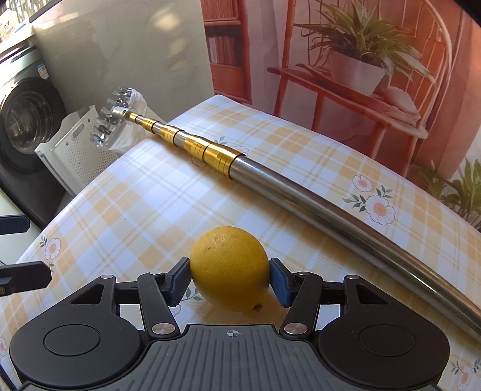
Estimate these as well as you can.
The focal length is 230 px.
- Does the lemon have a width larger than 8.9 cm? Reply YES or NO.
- NO
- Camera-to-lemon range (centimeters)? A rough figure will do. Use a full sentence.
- The depth of the lemon is 12 cm.
